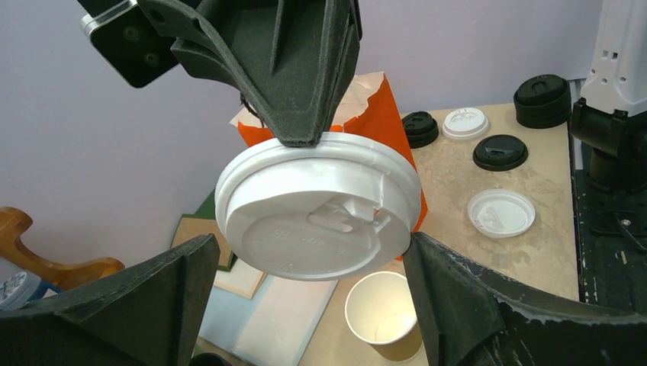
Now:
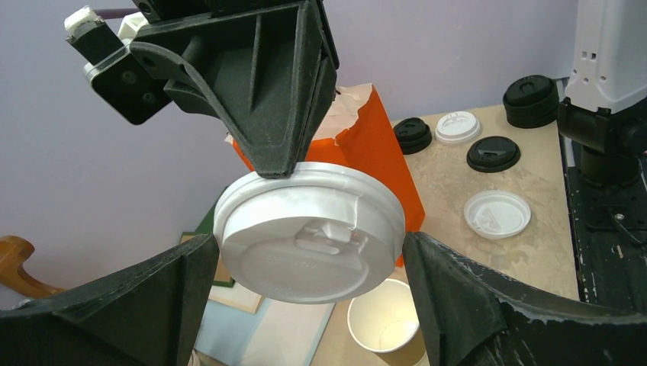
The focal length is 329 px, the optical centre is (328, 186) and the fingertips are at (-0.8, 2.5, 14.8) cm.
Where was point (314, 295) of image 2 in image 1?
[319, 272]
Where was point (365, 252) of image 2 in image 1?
[383, 232]
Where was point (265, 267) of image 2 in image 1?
[271, 241]
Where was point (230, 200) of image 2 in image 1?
[242, 167]
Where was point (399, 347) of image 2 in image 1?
[395, 340]
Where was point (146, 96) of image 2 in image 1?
[148, 57]
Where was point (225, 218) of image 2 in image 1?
[234, 187]
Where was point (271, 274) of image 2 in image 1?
[276, 249]
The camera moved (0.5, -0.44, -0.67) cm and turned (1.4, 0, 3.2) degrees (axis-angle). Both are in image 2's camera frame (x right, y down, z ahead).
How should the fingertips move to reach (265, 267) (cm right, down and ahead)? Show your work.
Same point in image 1: (271, 241)
Lens distortion: too large to triangulate
Estimated depth ≈ 14.1 cm
Right of the camera = (x - centre x) × depth / focal length = (265 - 328) × 14.1 / 329 = -2.7 cm
Down from the camera = (y - centre y) × depth / focal length = (267 - 186) × 14.1 / 329 = 3.5 cm
Offset = (right, down, depth) - fingertips = (-2.7, 3.5, 14.1) - (-0.8, 2.5, 14.8) = (-1.9, 1.0, -0.7) cm
Between the fingers? yes
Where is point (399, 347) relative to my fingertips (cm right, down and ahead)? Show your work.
Same point in image 1: (395, 340)
Lens distortion: small
Corrected for the turn = (395, 340) rotated by (-1.4, 0, -3.2) degrees = (405, 346)
Disparity in x = 405 - 399 = 6 px, too small to triangulate
Estimated depth ≈ 34.5 cm
Right of the camera ≈ 7.5 cm
Down from the camera ≈ 17.1 cm
Offset = (right, down, depth) - fingertips = (7.5, 17.1, 34.5) - (-0.8, 2.5, 14.8) = (8.3, 14.6, 19.7) cm
Between the fingers? no
